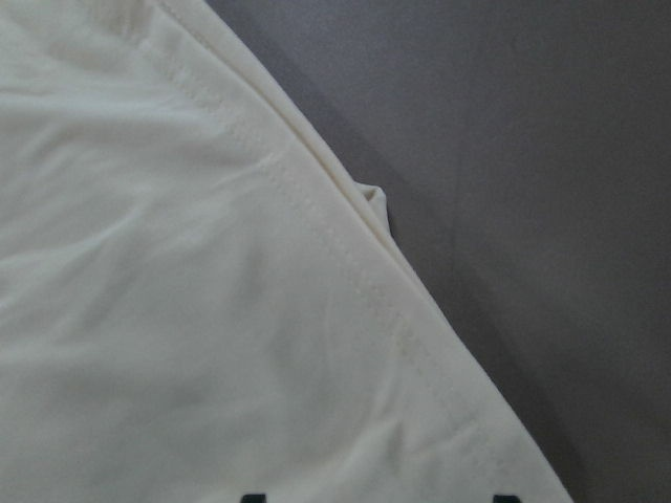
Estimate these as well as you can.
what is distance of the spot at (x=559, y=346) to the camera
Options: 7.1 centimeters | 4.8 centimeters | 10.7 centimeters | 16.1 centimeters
16.1 centimeters
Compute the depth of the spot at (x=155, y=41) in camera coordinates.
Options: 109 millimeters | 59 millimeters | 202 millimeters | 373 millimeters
202 millimeters
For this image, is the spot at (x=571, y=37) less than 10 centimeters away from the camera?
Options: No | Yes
No
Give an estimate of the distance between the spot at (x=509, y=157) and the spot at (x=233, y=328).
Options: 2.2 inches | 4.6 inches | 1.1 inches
4.6 inches
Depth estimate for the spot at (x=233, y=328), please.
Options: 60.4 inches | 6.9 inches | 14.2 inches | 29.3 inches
6.9 inches
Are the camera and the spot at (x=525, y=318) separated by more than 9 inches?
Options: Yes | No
No
